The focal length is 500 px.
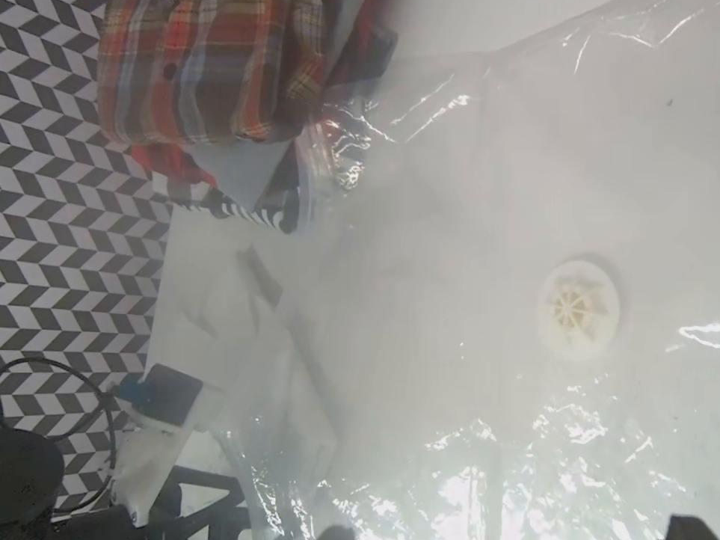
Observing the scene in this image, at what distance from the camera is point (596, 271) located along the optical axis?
10.57 inches

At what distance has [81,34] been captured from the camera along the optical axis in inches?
27.16

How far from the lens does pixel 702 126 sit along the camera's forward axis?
9.22 inches

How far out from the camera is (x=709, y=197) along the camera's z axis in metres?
0.23

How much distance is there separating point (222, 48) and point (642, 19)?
0.30m

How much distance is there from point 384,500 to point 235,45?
1.078ft

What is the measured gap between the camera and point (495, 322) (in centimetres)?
31.3

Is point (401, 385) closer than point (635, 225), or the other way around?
point (635, 225)

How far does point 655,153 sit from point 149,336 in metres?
0.70

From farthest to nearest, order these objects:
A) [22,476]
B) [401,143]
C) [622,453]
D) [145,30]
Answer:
1. [145,30]
2. [401,143]
3. [22,476]
4. [622,453]

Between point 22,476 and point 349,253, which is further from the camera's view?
point 349,253

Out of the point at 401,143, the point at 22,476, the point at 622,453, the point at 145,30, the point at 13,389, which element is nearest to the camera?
the point at 622,453

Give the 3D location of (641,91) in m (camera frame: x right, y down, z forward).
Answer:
(0.162, -0.095, 0.260)

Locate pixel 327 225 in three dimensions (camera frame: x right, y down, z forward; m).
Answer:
(-0.024, -0.036, 0.445)

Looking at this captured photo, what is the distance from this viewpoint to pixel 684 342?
0.23 m

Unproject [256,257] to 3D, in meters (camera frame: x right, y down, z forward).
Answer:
(-0.095, -0.012, 0.521)

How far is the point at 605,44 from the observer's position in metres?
0.28

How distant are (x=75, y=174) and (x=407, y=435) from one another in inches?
22.52

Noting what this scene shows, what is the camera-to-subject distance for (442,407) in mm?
335

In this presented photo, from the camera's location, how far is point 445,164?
0.36 m

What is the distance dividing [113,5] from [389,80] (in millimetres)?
295

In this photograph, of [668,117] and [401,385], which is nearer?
[668,117]

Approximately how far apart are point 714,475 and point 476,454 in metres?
0.13
